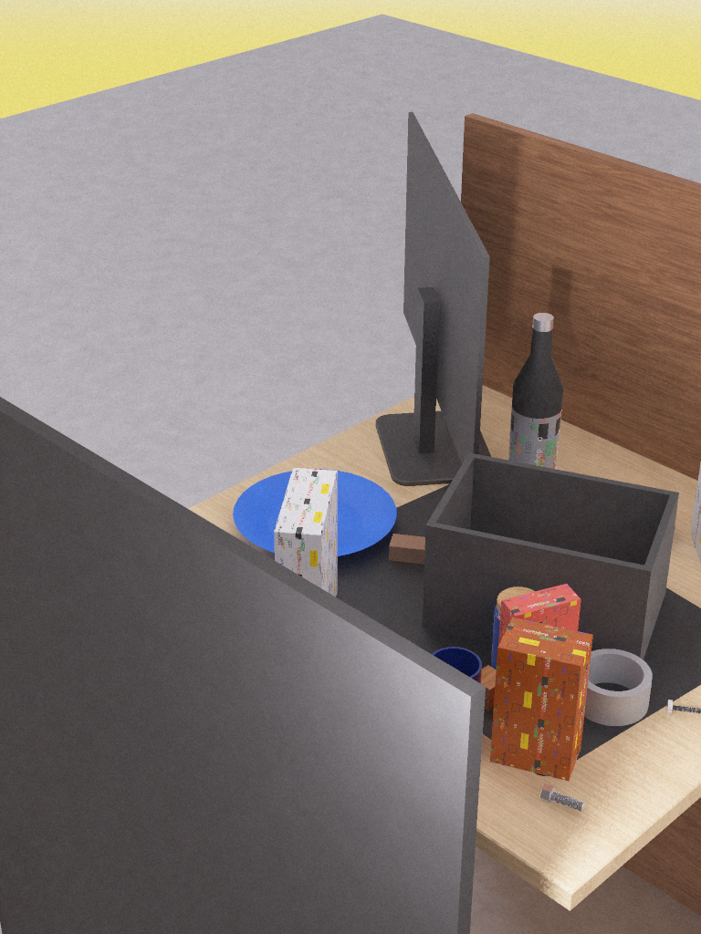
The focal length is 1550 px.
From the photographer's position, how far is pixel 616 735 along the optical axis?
1958 millimetres

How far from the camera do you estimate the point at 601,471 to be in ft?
8.21

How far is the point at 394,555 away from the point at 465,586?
0.21 m

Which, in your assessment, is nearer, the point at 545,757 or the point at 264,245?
the point at 545,757

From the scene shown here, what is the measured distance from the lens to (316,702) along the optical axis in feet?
5.15

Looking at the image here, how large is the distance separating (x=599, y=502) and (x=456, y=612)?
25.8cm

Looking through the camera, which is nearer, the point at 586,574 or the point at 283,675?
the point at 283,675

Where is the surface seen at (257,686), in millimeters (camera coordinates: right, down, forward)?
(-98, 231, 1638)

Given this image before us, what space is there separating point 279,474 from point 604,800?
0.81 m

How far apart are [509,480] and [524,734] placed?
0.45 m

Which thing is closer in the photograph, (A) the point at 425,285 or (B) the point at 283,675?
(B) the point at 283,675

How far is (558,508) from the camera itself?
7.214 feet

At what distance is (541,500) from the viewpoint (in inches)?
86.69

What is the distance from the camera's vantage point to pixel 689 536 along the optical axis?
234.3 centimetres

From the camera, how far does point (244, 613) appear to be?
1604 mm

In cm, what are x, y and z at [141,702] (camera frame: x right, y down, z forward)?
(-24.8, 28.0, 184.3)

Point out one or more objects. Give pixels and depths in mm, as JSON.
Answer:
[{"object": "bottle", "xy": [537, 401], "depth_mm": 2329}, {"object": "monitor", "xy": [441, 327], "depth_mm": 2401}]

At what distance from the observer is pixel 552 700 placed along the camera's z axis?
183.3 cm
